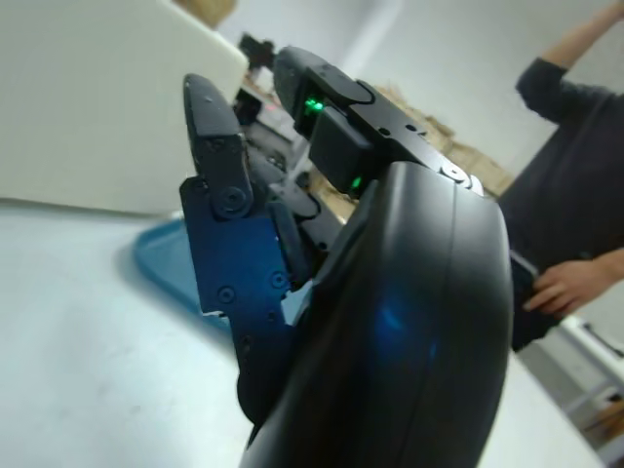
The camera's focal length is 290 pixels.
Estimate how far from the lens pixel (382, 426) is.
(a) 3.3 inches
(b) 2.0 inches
b

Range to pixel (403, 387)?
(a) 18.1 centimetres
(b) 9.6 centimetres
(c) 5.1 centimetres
c

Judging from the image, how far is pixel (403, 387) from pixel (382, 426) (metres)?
0.007 metres.

